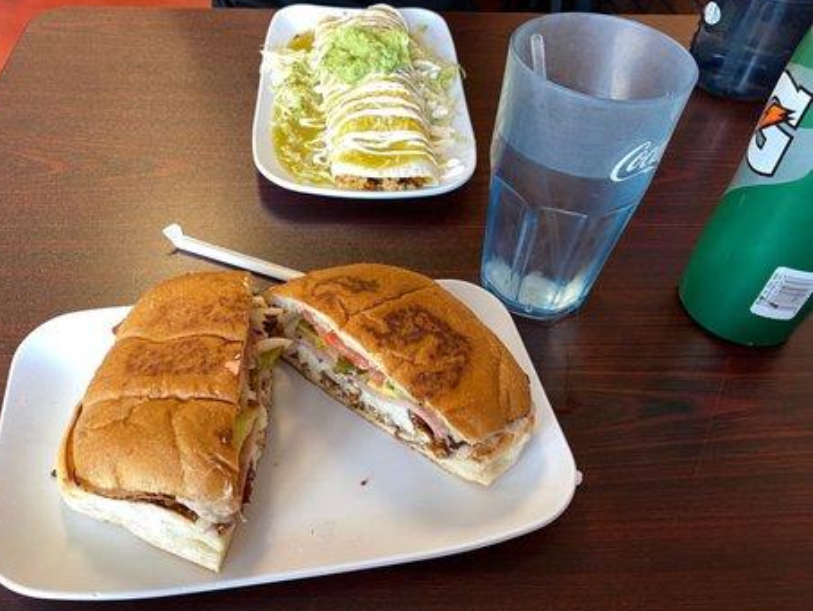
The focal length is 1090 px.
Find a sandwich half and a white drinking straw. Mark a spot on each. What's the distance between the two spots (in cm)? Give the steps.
Sandwich half: at (176, 416), depth ~ 47.2 cm
White drinking straw: at (226, 255), depth ~ 59.8 cm
Gap in the image plane ~ 7.3 cm
Depth gap = 59.8 - 47.2 = 12.6 cm
Total distance = sqrt(gap in the image plane**2 + depth gap**2) = sqrt(7.3**2 + 12.6**2) = 14.6 cm
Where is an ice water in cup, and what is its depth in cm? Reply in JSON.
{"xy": [575, 154], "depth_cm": 51.2}
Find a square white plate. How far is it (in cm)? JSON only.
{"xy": [292, 490], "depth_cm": 49.9}
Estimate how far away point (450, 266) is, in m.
0.604
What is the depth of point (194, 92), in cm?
71.7
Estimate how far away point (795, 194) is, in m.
0.495
